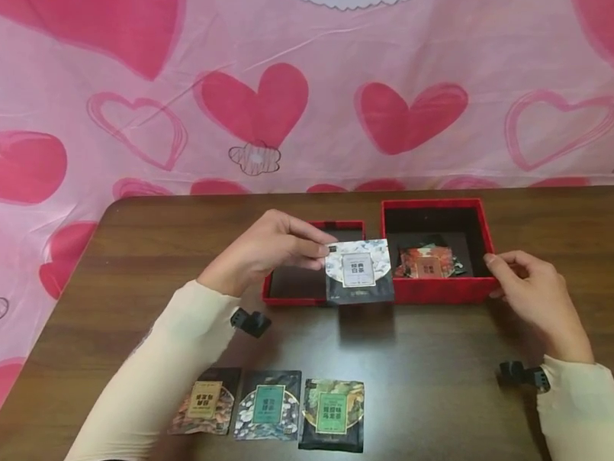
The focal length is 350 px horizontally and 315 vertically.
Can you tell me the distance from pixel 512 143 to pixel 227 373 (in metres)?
0.568

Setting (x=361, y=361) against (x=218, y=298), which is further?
(x=361, y=361)

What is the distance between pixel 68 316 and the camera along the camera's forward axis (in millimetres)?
590

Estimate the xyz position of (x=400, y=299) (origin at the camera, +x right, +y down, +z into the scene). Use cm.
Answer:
(13.3, 10.8, 48.8)

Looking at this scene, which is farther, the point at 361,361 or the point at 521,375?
the point at 361,361

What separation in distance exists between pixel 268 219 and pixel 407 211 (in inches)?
9.84

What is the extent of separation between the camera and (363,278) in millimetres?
413

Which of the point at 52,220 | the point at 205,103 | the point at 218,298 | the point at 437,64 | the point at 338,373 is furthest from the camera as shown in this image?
the point at 52,220

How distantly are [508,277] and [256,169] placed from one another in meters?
0.441

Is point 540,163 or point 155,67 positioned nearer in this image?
point 155,67

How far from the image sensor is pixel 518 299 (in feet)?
1.265

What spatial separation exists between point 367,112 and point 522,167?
295 mm

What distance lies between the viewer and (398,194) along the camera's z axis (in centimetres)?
67.1

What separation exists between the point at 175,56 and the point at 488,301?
1.841 ft

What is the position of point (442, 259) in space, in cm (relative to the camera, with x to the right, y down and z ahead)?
(21.2, 5.1, 53.8)

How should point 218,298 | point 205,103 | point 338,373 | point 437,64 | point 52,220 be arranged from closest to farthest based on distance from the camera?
point 218,298 < point 437,64 < point 338,373 < point 205,103 < point 52,220

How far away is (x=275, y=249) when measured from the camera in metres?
0.389

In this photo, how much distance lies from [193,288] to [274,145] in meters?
0.311

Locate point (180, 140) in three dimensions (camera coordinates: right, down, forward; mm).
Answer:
(-202, -161, 594)

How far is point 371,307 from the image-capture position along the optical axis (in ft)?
1.716

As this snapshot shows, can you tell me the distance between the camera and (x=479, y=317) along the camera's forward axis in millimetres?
492

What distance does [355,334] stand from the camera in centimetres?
50.3

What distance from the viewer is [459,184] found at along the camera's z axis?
2.069 feet
